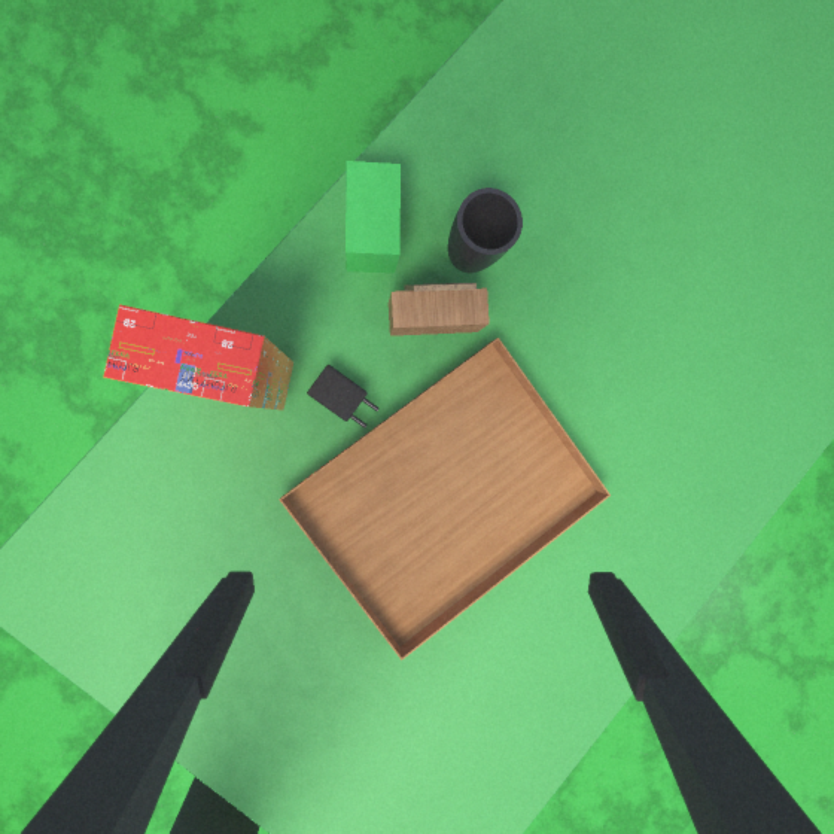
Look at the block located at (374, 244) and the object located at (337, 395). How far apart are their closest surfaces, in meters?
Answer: 0.092
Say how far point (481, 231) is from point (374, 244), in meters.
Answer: 0.121
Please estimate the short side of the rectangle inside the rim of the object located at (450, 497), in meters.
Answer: 0.182
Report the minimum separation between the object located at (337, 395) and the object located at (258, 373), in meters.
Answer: 0.019
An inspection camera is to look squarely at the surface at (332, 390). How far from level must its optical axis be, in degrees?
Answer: 90
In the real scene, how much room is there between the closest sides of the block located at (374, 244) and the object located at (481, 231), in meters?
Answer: 0.046
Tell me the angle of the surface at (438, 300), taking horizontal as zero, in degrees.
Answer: 0
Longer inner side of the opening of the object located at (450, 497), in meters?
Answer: 0.245
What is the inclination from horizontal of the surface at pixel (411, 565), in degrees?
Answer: 0
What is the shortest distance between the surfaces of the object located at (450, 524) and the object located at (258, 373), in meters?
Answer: 0.064
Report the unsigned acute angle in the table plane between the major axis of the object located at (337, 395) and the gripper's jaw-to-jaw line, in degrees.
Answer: 36
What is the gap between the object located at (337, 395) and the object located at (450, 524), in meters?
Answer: 0.005
